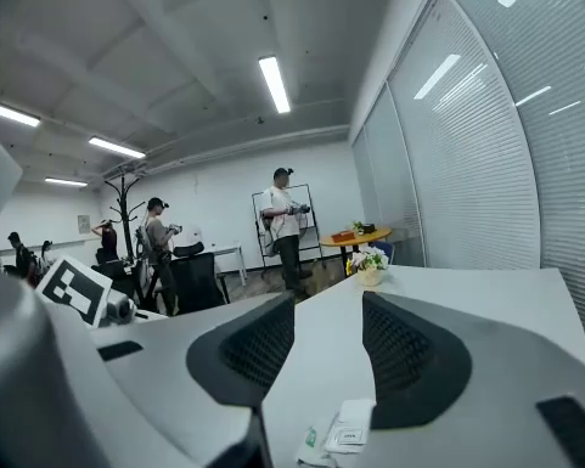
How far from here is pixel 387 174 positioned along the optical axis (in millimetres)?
2048

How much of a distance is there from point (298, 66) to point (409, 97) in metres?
2.494

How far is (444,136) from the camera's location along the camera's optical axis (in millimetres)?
861

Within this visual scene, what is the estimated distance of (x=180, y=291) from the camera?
198.4 cm

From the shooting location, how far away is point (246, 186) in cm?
438.5

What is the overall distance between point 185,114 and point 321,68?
11.118 ft

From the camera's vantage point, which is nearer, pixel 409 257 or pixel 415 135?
pixel 415 135

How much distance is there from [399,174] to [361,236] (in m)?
0.950

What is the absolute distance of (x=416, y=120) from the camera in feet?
3.673

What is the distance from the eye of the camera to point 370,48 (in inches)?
55.11

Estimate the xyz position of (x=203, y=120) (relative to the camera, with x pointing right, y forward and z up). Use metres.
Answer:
(-2.435, 4.165, 2.837)

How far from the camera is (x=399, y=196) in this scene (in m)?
1.851

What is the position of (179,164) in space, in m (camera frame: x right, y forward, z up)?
(-2.919, 4.228, 1.642)

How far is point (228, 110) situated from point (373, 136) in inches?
141.35

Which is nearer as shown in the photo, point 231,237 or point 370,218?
point 370,218

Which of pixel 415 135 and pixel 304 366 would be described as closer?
pixel 304 366

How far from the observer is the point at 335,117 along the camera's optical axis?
374.4 centimetres

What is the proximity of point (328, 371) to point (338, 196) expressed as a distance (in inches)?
152.71

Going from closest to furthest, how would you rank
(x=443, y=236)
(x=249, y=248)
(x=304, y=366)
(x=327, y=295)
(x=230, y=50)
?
(x=304, y=366) < (x=327, y=295) < (x=443, y=236) < (x=230, y=50) < (x=249, y=248)

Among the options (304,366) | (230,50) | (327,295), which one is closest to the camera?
(304,366)

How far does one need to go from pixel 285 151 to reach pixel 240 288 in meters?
3.175

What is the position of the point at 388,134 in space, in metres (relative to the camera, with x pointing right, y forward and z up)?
(1.074, 1.714, 1.129)

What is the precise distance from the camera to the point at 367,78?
1777 millimetres
